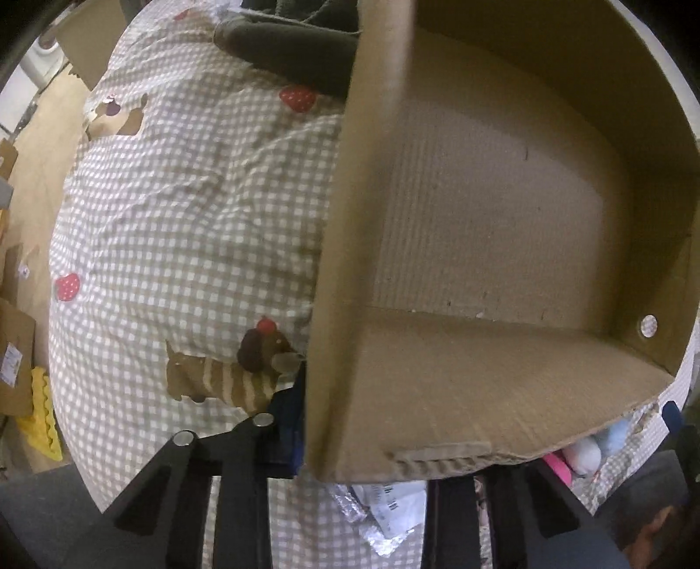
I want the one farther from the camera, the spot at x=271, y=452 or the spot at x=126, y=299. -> the spot at x=126, y=299
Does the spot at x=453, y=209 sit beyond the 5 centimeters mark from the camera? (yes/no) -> yes
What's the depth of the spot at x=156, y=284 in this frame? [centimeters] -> 11.0 centimeters
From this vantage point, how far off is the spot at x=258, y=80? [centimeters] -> 12.3 centimeters
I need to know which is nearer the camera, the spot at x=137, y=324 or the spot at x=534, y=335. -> the spot at x=137, y=324
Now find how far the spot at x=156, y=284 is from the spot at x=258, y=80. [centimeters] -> 13.7 centimeters
